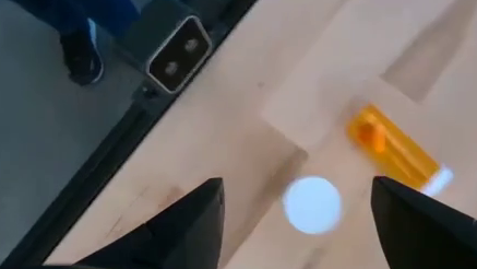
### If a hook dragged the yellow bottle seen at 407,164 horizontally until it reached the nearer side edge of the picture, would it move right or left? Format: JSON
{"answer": "right"}

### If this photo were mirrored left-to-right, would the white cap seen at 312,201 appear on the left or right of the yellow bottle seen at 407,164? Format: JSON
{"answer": "right"}

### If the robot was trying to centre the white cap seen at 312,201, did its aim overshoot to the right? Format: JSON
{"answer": "no"}

